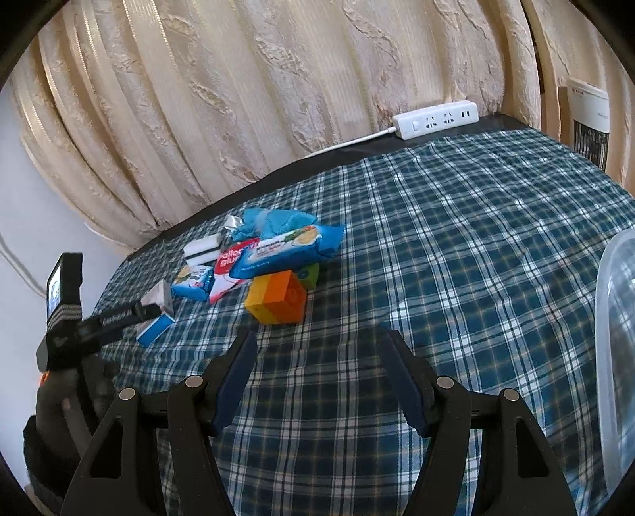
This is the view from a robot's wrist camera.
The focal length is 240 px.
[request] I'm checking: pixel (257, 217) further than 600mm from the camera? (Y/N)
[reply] N
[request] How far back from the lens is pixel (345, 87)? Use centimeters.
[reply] About 35.1cm from the camera.
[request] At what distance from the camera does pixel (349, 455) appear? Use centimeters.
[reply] Its depth is about 11.1cm.
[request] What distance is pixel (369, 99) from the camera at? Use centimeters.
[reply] I'd say 36.6cm.
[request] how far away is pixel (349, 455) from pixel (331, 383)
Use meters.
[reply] I get 0.051m.
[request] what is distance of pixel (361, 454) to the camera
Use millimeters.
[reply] Around 110mm.
